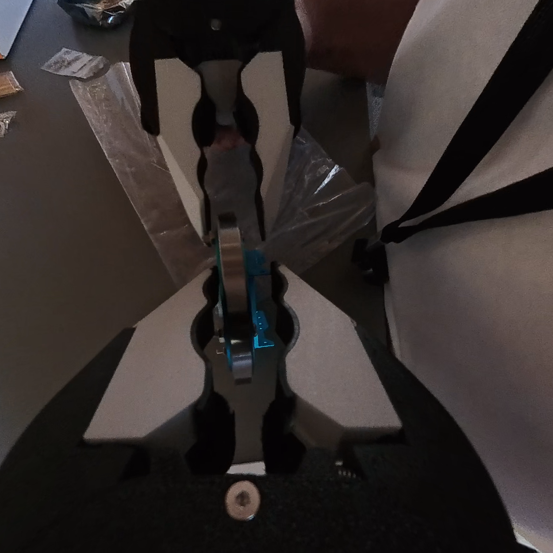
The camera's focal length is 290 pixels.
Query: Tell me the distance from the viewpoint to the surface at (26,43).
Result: It's about 33.4 centimetres away.
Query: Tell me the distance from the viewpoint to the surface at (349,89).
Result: It's about 32.3 centimetres away.
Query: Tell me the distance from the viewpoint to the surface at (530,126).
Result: It's about 12.2 centimetres away.
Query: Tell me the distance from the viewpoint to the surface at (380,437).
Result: It's about 6.4 centimetres away.
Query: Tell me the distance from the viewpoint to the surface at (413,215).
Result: It's about 17.6 centimetres away.
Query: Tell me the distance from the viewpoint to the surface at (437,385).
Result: It's about 17.4 centimetres away.
